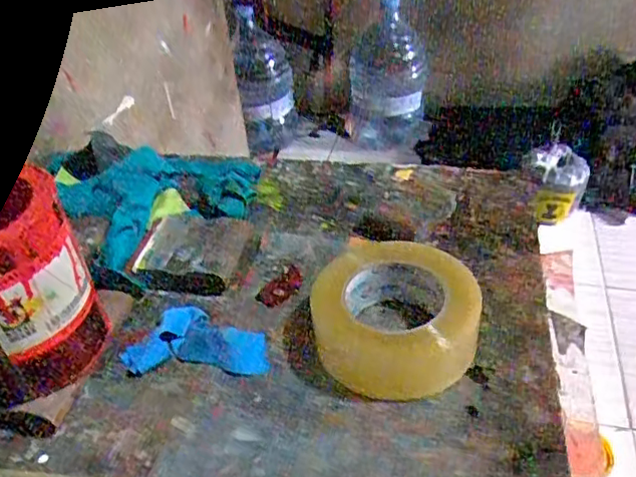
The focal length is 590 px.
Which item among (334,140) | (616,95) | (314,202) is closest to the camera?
(314,202)

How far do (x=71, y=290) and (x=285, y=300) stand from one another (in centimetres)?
18.5

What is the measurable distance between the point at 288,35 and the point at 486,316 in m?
1.420

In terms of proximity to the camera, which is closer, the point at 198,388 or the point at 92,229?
the point at 198,388

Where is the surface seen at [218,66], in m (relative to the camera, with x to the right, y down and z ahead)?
(-0.188, -0.323, 1.105)

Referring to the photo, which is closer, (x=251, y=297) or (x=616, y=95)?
(x=251, y=297)

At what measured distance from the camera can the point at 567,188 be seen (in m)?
1.472

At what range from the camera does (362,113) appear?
74.85 inches

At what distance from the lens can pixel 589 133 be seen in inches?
59.39

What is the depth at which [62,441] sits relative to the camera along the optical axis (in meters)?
0.424

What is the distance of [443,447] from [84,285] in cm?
28.0

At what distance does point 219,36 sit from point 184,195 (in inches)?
23.34

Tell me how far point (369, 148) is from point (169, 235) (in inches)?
64.56

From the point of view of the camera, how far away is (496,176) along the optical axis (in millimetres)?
676

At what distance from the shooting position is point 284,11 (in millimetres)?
1656

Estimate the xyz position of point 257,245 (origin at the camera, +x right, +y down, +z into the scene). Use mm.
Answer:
(-60, 6, 584)

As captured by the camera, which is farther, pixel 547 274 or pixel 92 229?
pixel 92 229

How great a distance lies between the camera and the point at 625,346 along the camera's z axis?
1.224 metres

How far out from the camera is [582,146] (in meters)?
1.562

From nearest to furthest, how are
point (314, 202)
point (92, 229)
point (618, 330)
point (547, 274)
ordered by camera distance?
point (547, 274), point (92, 229), point (314, 202), point (618, 330)

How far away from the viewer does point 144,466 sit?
0.409 m

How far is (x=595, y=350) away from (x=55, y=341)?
111.5cm

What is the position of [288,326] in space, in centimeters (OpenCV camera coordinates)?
(-2.5, 7.5, 50.3)
